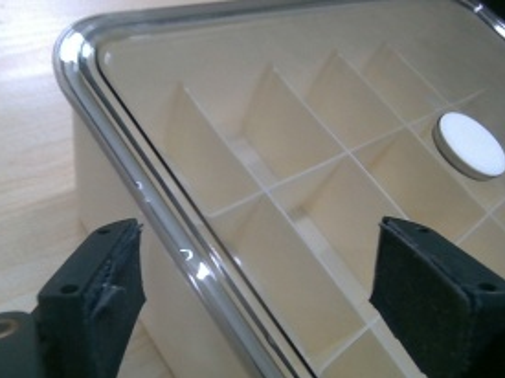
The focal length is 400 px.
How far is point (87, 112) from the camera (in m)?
0.115
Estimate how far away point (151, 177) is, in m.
0.107
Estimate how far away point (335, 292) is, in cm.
15.2
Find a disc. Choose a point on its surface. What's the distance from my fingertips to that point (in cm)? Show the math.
Where the fingertips would meet: at (254, 246), depth ≈ 11.4 cm
Disc: at (471, 144), depth ≈ 17.3 cm
Ahead = object depth − fingertip depth = 17.3 − 11.4 = 5.9 cm
Right of the fingertips ≈ 10.0 cm
Down from the fingertips ≈ -4.1 cm
Total distance = √(ahead² + right² + down²) = √(5.9² + 10.0² + (-4.1)²) = 12.3 cm
